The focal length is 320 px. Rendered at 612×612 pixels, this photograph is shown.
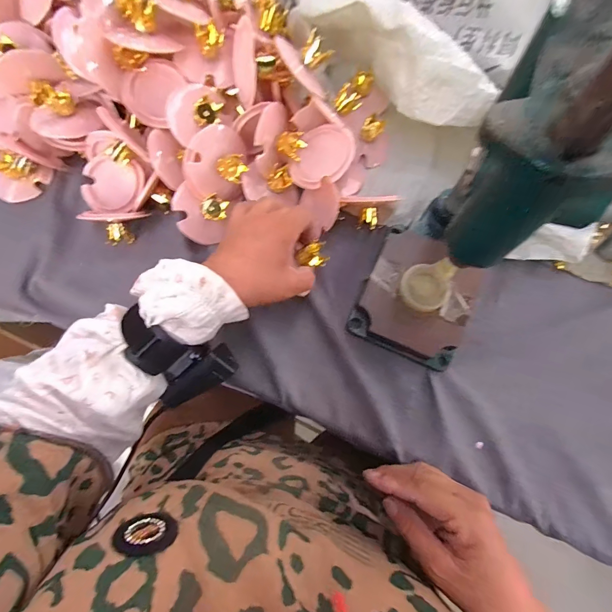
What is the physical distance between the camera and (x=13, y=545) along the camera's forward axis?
18.8 cm

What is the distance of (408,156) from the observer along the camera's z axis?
0.44m

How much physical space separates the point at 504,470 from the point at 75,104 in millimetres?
623

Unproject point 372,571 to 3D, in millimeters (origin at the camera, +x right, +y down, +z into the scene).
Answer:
(47, 189, 231)

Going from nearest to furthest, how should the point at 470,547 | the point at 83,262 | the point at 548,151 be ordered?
the point at 548,151 < the point at 470,547 < the point at 83,262

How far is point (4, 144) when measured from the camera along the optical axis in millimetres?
375

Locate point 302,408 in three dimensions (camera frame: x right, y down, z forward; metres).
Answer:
(-0.003, 0.108, 0.342)

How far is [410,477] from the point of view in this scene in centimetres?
27.1

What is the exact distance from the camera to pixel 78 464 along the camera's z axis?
0.25m

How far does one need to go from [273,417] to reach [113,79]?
1.483ft

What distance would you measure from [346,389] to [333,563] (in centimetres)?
15.6

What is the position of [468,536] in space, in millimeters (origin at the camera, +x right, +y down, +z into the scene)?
(117, 167, 235)

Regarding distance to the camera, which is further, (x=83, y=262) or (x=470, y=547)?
(x=83, y=262)

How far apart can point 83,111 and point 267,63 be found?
9.41 inches

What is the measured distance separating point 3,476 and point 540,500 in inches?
17.59

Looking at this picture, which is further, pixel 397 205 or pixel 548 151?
pixel 397 205

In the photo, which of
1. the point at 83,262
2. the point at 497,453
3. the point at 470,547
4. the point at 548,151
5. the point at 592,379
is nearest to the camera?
the point at 548,151

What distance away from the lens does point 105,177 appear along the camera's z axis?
1.287ft

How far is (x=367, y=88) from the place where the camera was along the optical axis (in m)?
0.44

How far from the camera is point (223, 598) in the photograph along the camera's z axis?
0.18 m

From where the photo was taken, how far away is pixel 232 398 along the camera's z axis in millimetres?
463

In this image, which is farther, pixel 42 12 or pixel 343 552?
pixel 42 12

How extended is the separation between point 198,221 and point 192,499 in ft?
0.92
